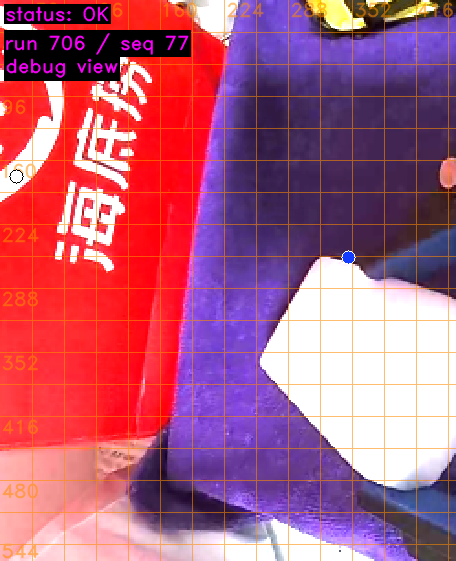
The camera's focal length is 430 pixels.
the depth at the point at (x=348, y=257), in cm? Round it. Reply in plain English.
Relative to the camera, the point at (x=348, y=257) sits at a depth of 18 cm.
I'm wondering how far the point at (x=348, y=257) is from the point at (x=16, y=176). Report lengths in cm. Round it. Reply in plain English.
distance from the point at (x=16, y=176) to the point at (x=348, y=257) is roughly 13 cm
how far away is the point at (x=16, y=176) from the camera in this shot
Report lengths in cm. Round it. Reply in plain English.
The depth at the point at (x=16, y=176) is 13 cm.
